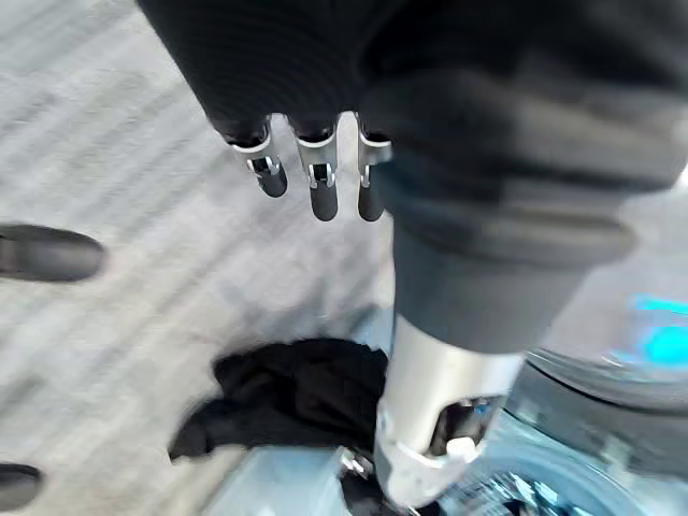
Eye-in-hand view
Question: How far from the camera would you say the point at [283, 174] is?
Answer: around 16.5 cm

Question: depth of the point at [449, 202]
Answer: around 6.5 cm

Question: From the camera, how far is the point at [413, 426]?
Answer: around 11.8 cm

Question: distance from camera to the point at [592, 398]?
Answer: around 34.0 cm

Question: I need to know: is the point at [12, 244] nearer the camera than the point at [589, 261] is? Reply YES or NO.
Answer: NO

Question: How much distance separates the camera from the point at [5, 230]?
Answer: around 34.7 cm

